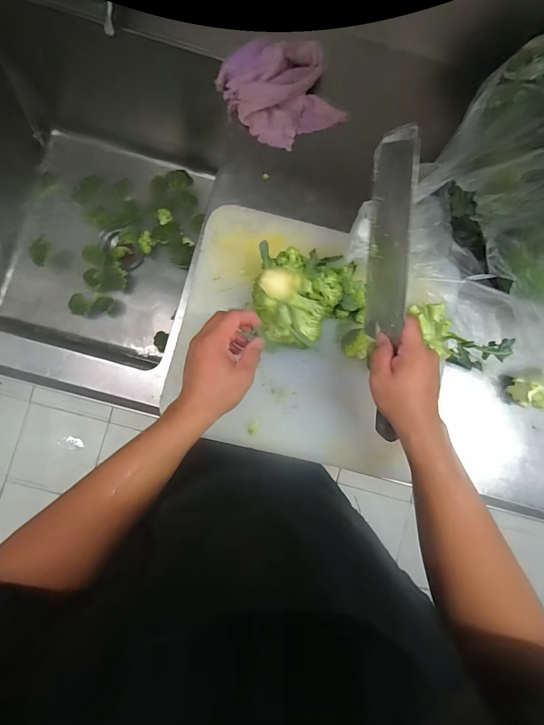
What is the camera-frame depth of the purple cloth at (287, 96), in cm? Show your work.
Edges: (241, 47), (292, 148)
Real span across the line of sight: about 17.6 cm
Span in pixels = sqrt((292 - 241)^2 + (148 - 47)^2) = 113 px
Focal length: about 350 px
Distance = focal length * real span / span in pixels = 350 * 17.6 / 113 = 54.5 cm
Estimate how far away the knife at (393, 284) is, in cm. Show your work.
Edges: (405, 124), (379, 434)
Real span across the line of sight: about 35.2 cm
Span in pixels = sqrt((405 - 379)^2 + (434 - 124)^2) = 311 px
Distance = focal length * real span / span in pixels = 350 * 35.2 / 311 = 39.6 cm
